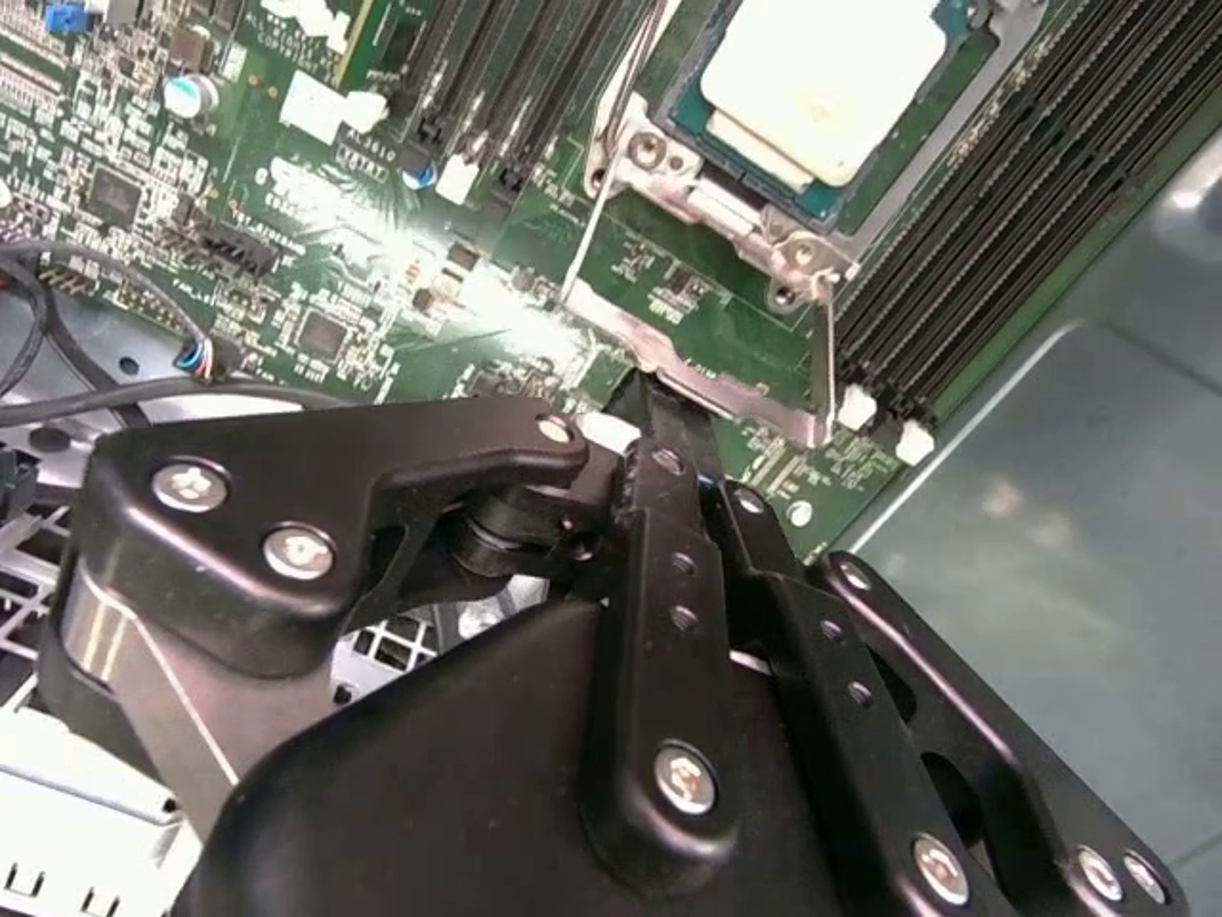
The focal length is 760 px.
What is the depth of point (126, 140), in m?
0.18
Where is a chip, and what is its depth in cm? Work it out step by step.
Pixel: (111, 201)
Edge pixels: (90, 191), (138, 204)
Apparent span = √((138 − 90)² + (204 − 191)²) = 50 px
True span ≈ 1.2 cm
Depth = focal length × true span ÷ apparent span = 760 × 1.2 ÷ 50 = 18.2 cm
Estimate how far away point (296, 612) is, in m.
0.06
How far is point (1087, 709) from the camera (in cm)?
26.3
